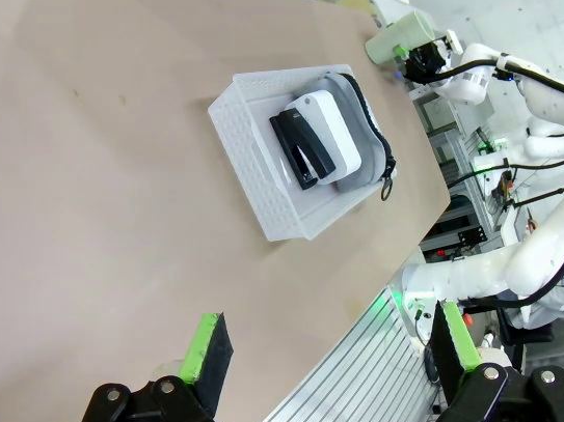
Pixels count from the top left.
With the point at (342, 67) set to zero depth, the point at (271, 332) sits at -12.6cm.
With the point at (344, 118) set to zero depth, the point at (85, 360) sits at -27.3cm.
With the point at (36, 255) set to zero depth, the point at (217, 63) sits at 21.2cm.
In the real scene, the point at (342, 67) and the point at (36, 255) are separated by 51.5cm, point to point.
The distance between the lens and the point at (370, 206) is 68.2cm.
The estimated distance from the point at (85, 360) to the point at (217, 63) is 41.5cm.
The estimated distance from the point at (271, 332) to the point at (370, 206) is 32.7cm.
